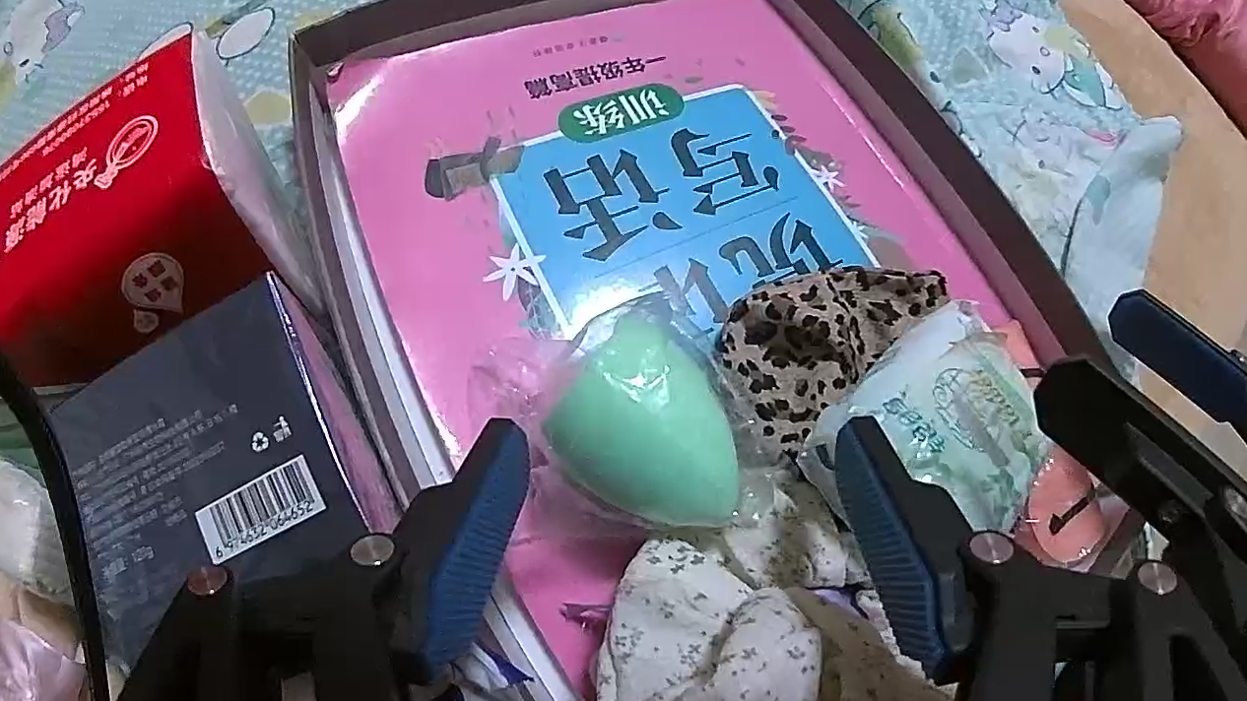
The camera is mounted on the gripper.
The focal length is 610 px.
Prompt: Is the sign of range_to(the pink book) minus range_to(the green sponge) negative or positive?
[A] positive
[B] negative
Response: [A] positive

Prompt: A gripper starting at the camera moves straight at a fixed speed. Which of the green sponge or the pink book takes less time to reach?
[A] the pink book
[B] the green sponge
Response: [B] the green sponge

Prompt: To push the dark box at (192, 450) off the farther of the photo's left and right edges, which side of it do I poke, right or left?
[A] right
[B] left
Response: [B] left

